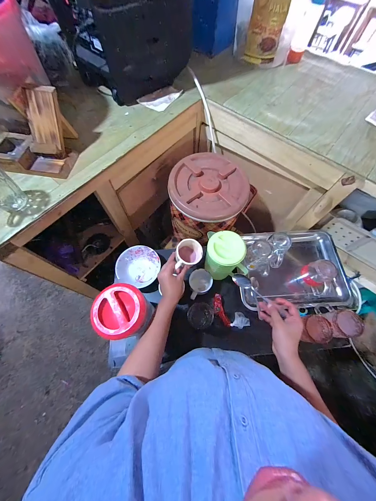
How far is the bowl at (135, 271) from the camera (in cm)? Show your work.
Opposite edges: (117, 258), (158, 273)
Real span ≈ 16.0 cm
Span in the image = √((158 − 117)² + (273 − 258)²) = 44 px
Focal length ≈ 190 px
Depth = focal length × real span / span in the image = 190 × 16.0 / 44 = 69.1 cm
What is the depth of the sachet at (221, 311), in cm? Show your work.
Opposite edges: (215, 294), (227, 327)
Real span ≈ 12.1 cm
Span in the image = √((227 − 215)² + (327 − 294)²) = 35 px
Depth = focal length × real span / span in the image = 190 × 12.1 / 35 = 65.7 cm
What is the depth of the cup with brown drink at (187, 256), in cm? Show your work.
Opposite edges: (188, 238), (188, 268)
Real span ≈ 9.2 cm
Span in the image = 268 − 238 = 30 px
Depth = focal length × real span / span in the image = 190 × 9.2 / 30 = 58.3 cm
